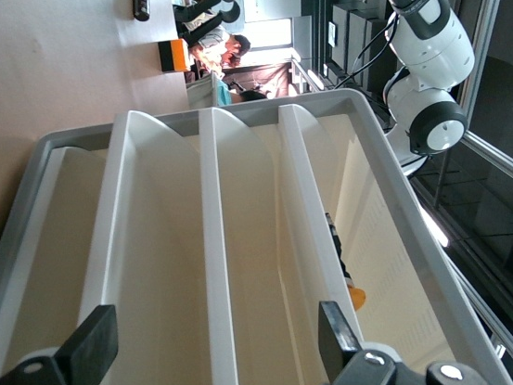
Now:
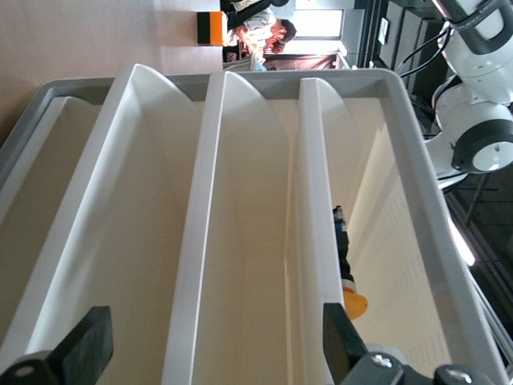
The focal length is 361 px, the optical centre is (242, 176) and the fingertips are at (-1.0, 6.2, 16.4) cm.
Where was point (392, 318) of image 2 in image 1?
[389, 305]
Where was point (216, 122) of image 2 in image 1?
[213, 156]
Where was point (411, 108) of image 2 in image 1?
[375, 117]
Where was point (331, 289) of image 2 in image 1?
[338, 288]
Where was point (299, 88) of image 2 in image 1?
[277, 114]
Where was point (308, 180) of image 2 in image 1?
[301, 196]
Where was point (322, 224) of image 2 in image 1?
[320, 233]
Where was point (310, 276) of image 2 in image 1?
[318, 279]
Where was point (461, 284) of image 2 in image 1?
[440, 266]
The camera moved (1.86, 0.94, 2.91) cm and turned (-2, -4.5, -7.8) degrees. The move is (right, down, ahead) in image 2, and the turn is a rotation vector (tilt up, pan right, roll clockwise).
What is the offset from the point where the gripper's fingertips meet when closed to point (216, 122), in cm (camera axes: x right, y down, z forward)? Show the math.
Match in image 1: (213, 156)
Lens distortion: small
With the camera's turn undone = (213, 156) rotated by (2, 4.5, 7.8) degrees = (245, 142)
Disparity in x = 245 - 216 = 29 px
Pixels from centre = 245 - 242 = 3 px
Depth = (focal length * move right - pixels from centre * move ahead) / disparity = (361 * 1.86 - 3 * 2.91) / 29 = (671.46 - 8.73) / 29 = 662.73 / 29 = 22.9 cm
Right of the camera = (x - centre x) * depth / focal length = (216 - 242) * 22.9 / 361 = -1.6 cm
Down from the camera = (y - centre y) * depth / focal length = (122 - 176) * 22.9 / 361 = -3.4 cm
Offset = (right, down, depth) - fingertips = (-1.6, -3.4, 22.9) - (-1.0, 6.2, 16.4) = (-0.6, -9.6, 6.5) cm
Would the fingertips close on that exact spot? no
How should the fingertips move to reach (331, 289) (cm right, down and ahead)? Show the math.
Match in image 1: (338, 288)
Lens distortion: small
With the camera's turn undone = (338, 288) rotated by (2, 4.5, 7.8) degrees = (352, 291)
Disparity in x = 352 - 331 = 21 px
Pixels from centre = 352 - 242 = 110 px
Depth = (focal length * move right - pixels from centre * move ahead) / disparity = (361 * 1.86 - 110 * 2.91) / 21 = (671.46 - 320.1) / 21 = 351.36 / 21 = 16.7 cm
Right of the camera = (x - centre x) * depth / focal length = (331 - 242) * 16.7 / 361 = 4.1 cm
Down from the camera = (y - centre y) * depth / focal length = (289 - 176) * 16.7 / 361 = 5.2 cm
Offset = (right, down, depth) - fingertips = (4.1, 5.2, 16.7) - (-1.0, 6.2, 16.4) = (5.1, -1.0, 0.3) cm
Would the fingertips close on that exact spot? no
